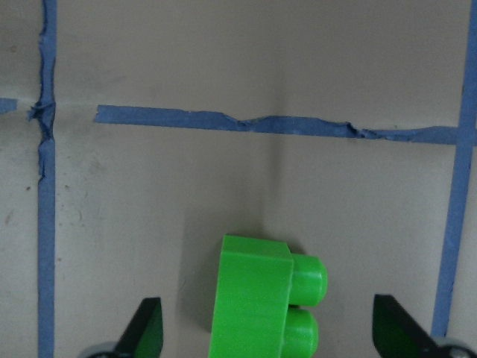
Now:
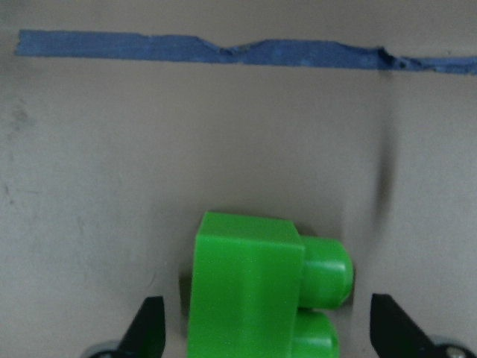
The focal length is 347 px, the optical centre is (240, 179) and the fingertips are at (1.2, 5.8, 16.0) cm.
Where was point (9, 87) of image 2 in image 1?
[88, 144]
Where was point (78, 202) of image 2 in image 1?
[132, 226]
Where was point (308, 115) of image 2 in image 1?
[298, 167]
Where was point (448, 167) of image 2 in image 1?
[397, 206]
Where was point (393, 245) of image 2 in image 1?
[358, 261]
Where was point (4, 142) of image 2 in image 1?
[82, 182]
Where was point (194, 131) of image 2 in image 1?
[218, 177]
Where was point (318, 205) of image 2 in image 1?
[305, 231]
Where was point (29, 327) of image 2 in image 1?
[87, 320]
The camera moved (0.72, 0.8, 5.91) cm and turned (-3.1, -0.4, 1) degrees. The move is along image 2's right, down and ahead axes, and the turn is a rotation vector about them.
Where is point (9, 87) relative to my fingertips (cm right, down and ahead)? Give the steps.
In image 1: (88, 144)
Lens distortion: small
With the camera's turn undone = (88, 144) rotated by (3.1, 0.4, -1) degrees = (89, 128)
Shift in x = 89 - 9 = 80 px
Pixels from centre = 89 - 240 = -151 px
Depth = (focal length * move right - pixels from centre * move ahead) / shift = (347 * 0.72 - (-151) * 5.91) / 80 = (249.84 - (-892.41)) / 80 = 1142.25 / 80 = 14.3 cm
Right of the camera = (x - centre x) * depth / focal length = (9 - 240) * 14.3 / 347 = -9.5 cm
Down from the camera = (y - centre y) * depth / focal length = (87 - 179) * 14.3 / 347 = -3.8 cm
From the fingertips = (right, down, depth) - fingertips = (-9.5, -3.8, 14.3) - (1.2, 5.8, 16.0) = (-10.7, -9.6, -1.7) cm
Is that point where the fingertips would close? no
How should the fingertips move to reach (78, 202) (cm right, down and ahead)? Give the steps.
In image 1: (132, 226)
Lens distortion: small
With the camera's turn undone = (132, 226) rotated by (3.1, 0.4, -1) degrees = (136, 209)
Shift in x = 136 - 78 = 58 px
Pixels from centre = 136 - 240 = -104 px
Depth = (focal length * move right - pixels from centre * move ahead) / shift = (347 * 0.72 - (-104) * 5.91) / 58 = (249.84 - (-614.64)) / 58 = 864.48 / 58 = 14.9 cm
Right of the camera = (x - centre x) * depth / focal length = (78 - 240) * 14.9 / 347 = -7.0 cm
Down from the camera = (y - centre y) * depth / focal length = (202 - 179) * 14.9 / 347 = 1.0 cm
From the fingertips = (right, down, depth) - fingertips = (-7.0, 1.0, 14.9) - (1.2, 5.8, 16.0) = (-8.2, -4.8, -1.1) cm
Is that point where the fingertips would close? no
